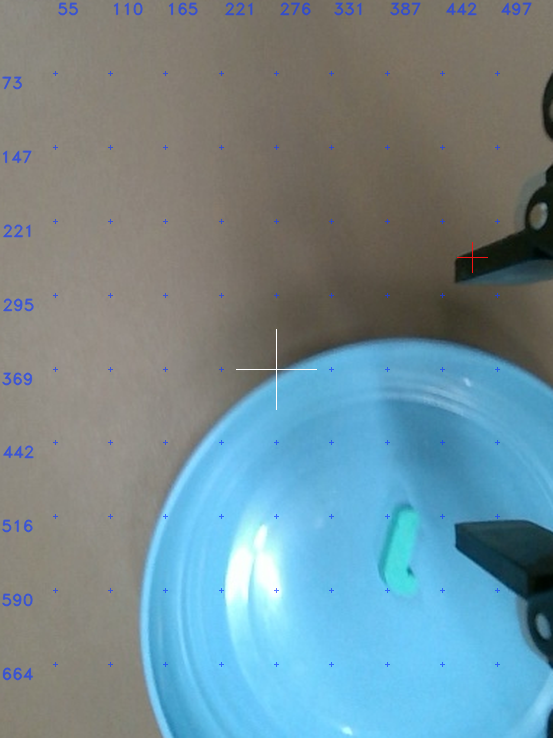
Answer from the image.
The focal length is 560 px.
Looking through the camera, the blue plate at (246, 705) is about 214 mm away.
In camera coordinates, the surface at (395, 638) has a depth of 224 mm.
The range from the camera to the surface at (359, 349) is 214 mm.
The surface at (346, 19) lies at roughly 250 mm from the camera.
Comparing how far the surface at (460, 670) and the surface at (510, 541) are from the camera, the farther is the surface at (460, 670).
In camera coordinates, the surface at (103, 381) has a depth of 225 mm.
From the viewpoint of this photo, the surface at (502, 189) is 251 mm away.
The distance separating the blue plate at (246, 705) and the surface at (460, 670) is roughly 87 mm.
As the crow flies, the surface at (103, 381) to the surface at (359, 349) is 102 mm.
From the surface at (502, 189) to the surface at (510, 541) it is 170 mm.
